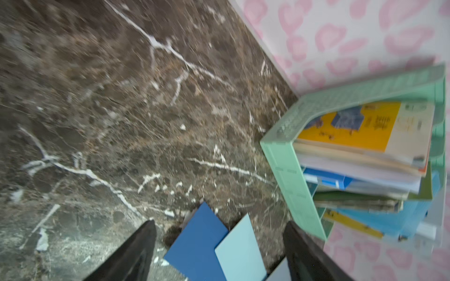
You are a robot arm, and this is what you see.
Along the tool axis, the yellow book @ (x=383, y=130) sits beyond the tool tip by 0.229 metres.
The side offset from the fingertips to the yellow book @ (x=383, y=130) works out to 0.331 metres to the right.
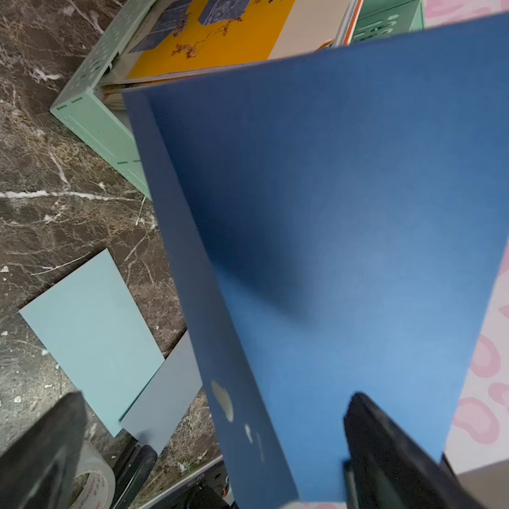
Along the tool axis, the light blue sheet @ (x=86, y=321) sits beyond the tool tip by 0.222 metres.
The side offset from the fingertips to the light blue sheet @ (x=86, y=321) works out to 0.157 metres to the left.
